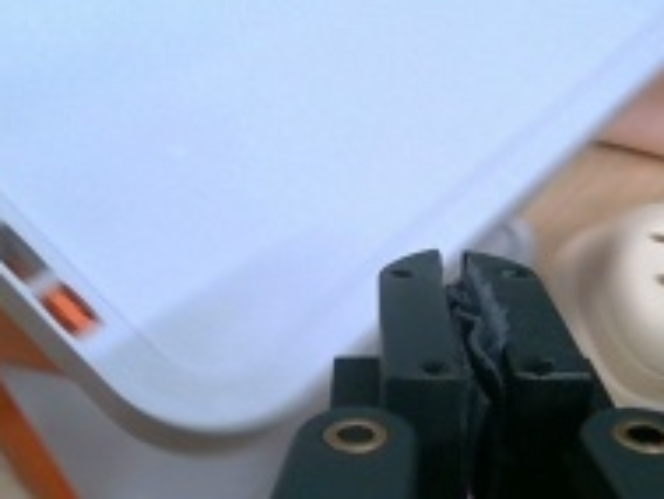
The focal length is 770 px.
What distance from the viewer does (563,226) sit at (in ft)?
1.282

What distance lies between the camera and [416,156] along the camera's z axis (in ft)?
0.521

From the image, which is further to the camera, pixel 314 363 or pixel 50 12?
pixel 50 12

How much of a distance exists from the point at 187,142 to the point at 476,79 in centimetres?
6.9

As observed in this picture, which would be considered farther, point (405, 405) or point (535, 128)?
point (535, 128)

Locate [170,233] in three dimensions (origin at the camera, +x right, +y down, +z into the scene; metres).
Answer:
(-0.028, -0.003, 0.137)

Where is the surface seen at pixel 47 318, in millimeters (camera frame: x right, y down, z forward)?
(-43, 11, 119)

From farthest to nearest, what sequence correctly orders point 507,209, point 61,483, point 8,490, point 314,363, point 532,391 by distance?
point 8,490, point 61,483, point 507,209, point 314,363, point 532,391

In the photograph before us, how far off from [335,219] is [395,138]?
26mm

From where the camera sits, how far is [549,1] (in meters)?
0.199

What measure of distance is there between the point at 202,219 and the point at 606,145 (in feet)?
1.148

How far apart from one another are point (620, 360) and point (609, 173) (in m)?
0.156

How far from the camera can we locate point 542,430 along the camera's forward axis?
0.254 feet

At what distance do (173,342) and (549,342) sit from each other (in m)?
0.065

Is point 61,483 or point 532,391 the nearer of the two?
point 532,391

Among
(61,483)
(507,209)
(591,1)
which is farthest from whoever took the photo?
(61,483)

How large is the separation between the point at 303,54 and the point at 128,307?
7.2cm

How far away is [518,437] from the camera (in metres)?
0.078

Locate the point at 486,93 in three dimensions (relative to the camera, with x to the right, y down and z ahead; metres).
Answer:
(0.035, -0.035, 0.174)

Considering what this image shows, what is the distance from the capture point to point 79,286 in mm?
124

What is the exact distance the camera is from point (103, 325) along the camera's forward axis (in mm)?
121

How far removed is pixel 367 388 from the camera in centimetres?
8.7

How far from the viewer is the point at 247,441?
0.120m
